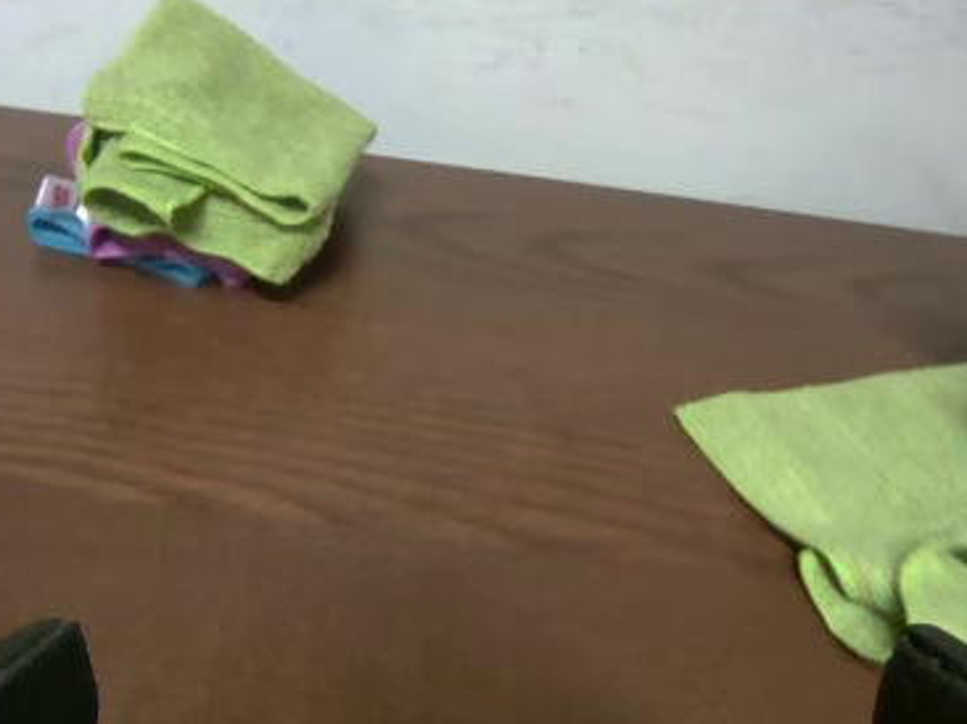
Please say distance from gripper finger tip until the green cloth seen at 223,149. Something like 35.9cm.
